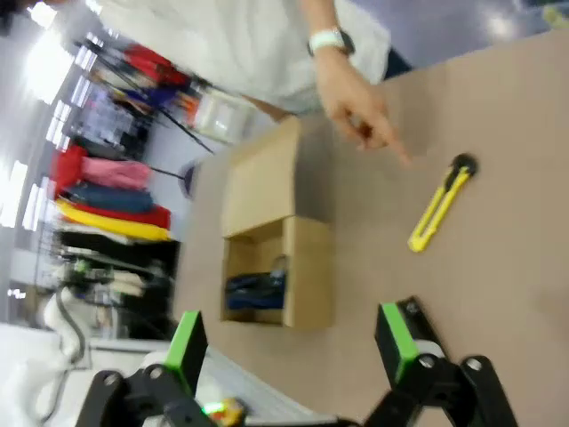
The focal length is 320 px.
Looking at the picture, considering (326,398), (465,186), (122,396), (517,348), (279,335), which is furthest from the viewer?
(279,335)

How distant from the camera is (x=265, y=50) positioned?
0.571m

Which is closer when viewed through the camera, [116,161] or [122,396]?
[122,396]

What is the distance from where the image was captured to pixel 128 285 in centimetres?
192.7

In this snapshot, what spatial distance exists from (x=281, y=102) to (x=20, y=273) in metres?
6.253

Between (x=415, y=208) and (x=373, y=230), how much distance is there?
79 millimetres

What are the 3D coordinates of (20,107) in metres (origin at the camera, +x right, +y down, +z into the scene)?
(-3.587, -1.519, 3.110)

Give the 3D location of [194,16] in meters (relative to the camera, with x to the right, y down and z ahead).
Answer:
(-0.169, -0.377, 0.500)

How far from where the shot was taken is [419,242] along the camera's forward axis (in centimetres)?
40.9

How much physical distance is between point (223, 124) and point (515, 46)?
2753 mm

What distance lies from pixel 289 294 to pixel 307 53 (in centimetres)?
46.6

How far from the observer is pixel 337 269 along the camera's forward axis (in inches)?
20.91

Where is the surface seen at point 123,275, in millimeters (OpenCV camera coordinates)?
(-1067, 370, 1916)

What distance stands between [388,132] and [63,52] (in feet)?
15.888

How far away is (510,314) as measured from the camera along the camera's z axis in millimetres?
297

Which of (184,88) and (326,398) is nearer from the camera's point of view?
(326,398)

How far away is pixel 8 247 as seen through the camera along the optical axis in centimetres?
416.2

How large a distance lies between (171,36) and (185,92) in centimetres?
407.7

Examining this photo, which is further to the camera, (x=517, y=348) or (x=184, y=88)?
(x=184, y=88)

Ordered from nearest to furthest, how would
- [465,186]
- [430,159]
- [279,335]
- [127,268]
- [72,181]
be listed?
[465,186] < [430,159] < [279,335] < [72,181] < [127,268]

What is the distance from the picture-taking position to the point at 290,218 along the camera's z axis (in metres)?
0.522

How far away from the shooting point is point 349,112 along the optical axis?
1.368 feet

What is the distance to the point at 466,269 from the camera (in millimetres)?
356
